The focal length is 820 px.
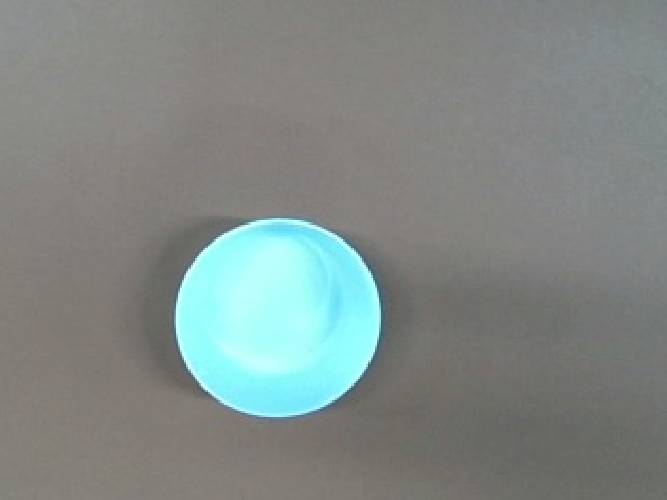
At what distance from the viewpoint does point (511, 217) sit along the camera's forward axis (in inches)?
20.97

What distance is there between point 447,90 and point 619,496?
0.298m

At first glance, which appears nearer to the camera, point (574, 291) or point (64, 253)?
point (64, 253)

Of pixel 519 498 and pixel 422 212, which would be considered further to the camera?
pixel 519 498

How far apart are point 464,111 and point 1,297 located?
31.0cm

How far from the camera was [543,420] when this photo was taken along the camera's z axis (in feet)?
1.841

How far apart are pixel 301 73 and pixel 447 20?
9.2cm

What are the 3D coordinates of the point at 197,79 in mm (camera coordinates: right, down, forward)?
(-82, -102, 489)

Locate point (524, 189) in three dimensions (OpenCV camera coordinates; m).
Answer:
(0.116, -0.037, 0.531)

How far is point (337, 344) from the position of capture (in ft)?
1.697

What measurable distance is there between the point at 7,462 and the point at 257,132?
0.892 feet

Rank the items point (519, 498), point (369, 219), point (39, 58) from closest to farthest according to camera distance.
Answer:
point (39, 58) → point (369, 219) → point (519, 498)

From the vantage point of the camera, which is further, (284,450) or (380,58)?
(284,450)

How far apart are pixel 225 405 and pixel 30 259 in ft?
0.514

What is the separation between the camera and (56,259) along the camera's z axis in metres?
0.496

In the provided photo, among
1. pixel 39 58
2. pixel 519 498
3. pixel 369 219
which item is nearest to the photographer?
pixel 39 58

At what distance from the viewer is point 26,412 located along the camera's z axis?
1.676ft

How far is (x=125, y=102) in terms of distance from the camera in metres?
0.485

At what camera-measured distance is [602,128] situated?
0.530m

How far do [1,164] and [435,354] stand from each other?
0.983 feet

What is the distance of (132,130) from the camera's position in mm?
489

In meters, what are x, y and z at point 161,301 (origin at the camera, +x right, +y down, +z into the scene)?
(-0.109, 0.033, 0.511)

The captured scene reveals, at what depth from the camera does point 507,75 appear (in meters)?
0.516
